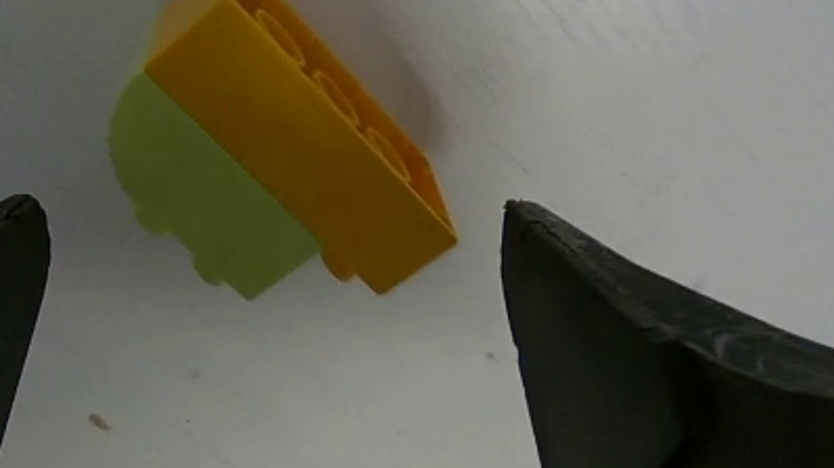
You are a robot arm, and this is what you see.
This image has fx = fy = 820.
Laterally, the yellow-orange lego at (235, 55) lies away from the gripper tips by 0.5cm to the left.
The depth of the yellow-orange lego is 13.6cm.
